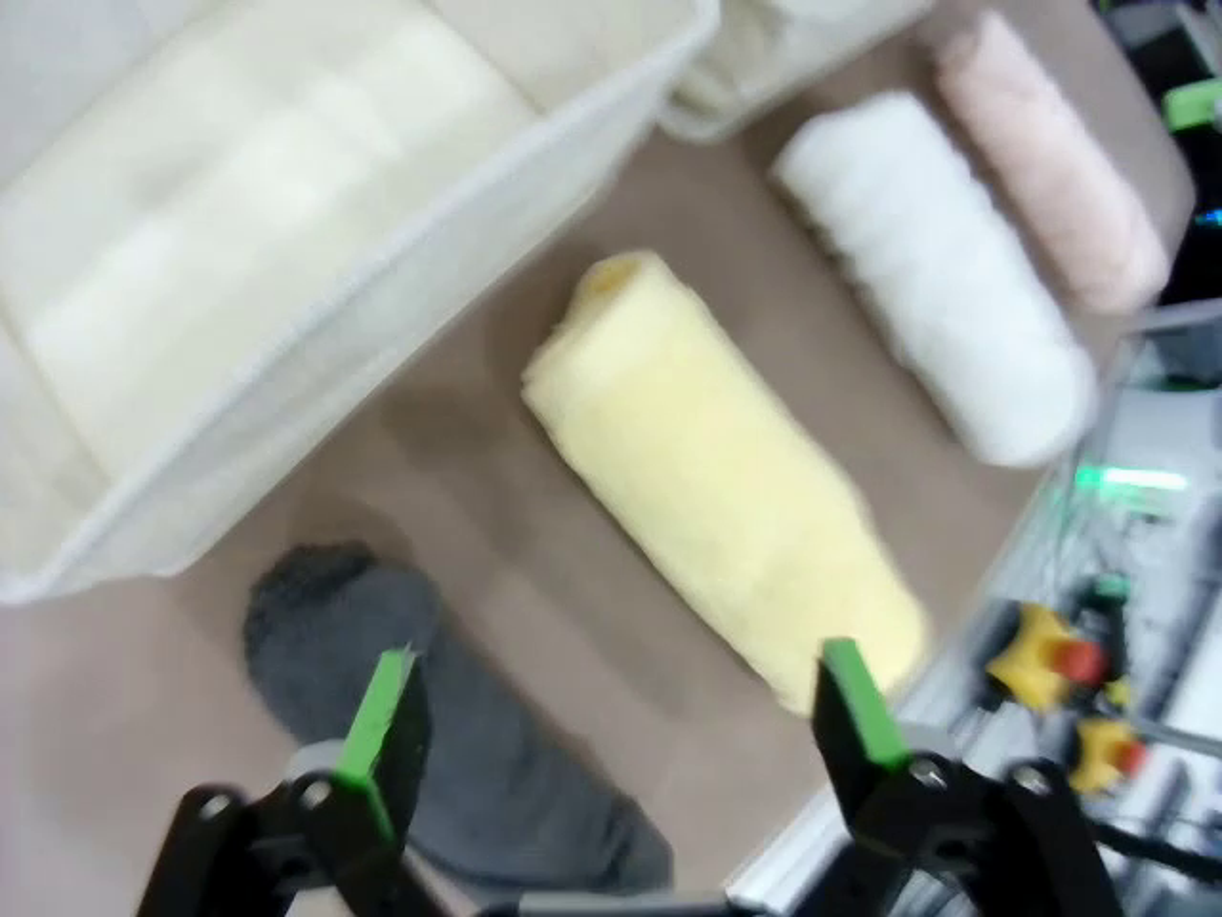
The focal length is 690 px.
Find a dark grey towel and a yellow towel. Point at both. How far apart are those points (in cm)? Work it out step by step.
Dark grey towel: at (516, 820), depth ≈ 22.9 cm
Yellow towel: at (646, 400), depth ≈ 25.2 cm
Gap in the image plane ≈ 16.0 cm
Depth gap = 25.2 − 22.9 = 2.3 cm
Total distance = √(gap in the image plane² + depth gap²) = √(16.0² + 2.3²) = 16.2 cm
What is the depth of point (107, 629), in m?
0.241
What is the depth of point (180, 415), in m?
0.253
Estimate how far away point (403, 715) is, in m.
0.125
